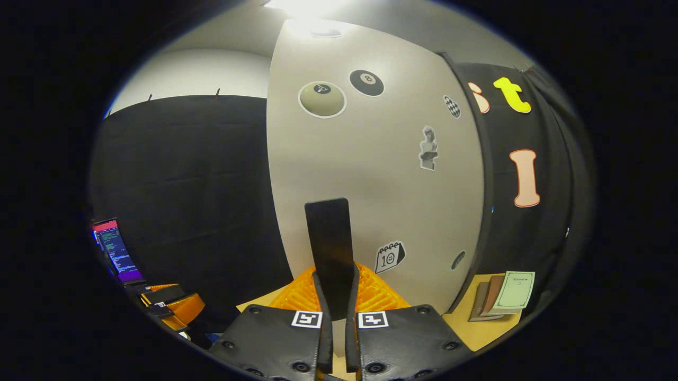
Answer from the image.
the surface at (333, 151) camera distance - 136 millimetres
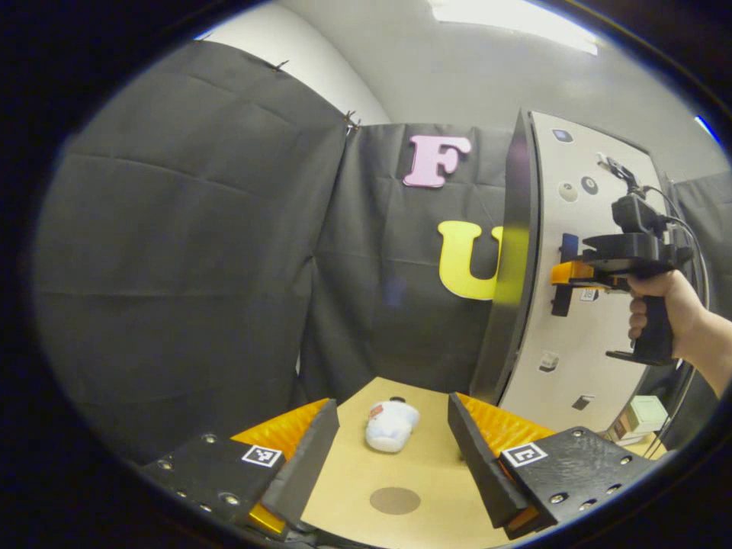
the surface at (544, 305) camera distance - 331 millimetres
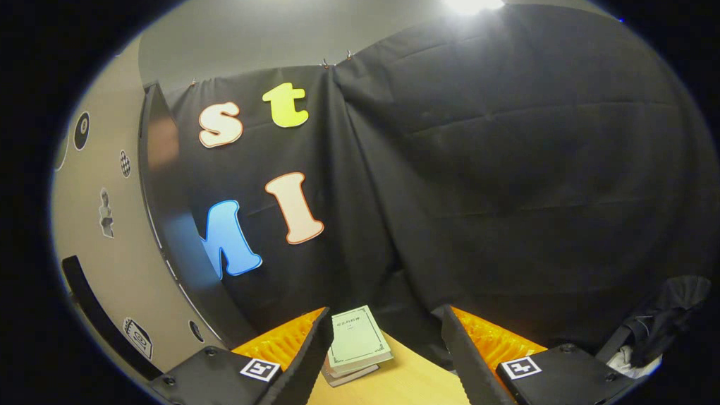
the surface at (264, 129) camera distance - 898 millimetres
